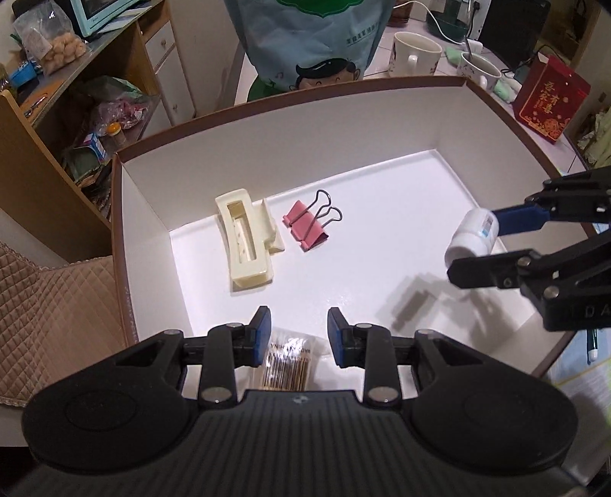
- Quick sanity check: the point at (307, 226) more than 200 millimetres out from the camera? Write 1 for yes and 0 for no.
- 1
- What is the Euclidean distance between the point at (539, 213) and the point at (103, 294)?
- 783 millimetres
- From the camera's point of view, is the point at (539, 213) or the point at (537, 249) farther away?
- the point at (537, 249)
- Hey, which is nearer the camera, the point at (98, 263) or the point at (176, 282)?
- the point at (176, 282)
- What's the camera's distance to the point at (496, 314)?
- 235 millimetres
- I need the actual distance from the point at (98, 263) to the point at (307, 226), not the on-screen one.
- 632 millimetres
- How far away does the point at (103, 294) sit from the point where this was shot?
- 568 millimetres
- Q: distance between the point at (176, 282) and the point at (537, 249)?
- 361 millimetres
